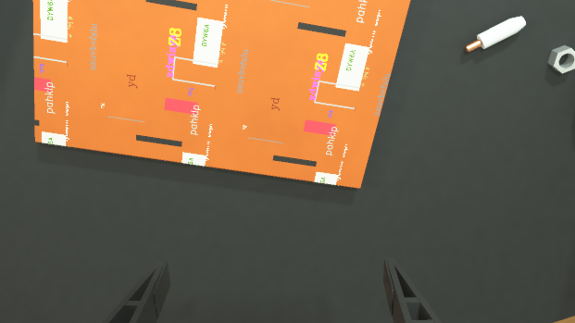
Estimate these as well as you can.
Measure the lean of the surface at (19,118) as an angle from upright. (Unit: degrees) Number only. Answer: 90
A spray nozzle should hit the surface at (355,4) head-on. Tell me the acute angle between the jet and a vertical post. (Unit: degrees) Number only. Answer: 0
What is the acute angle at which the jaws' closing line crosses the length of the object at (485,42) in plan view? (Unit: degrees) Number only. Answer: 27
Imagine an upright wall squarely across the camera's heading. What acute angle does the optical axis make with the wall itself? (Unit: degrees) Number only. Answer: 27
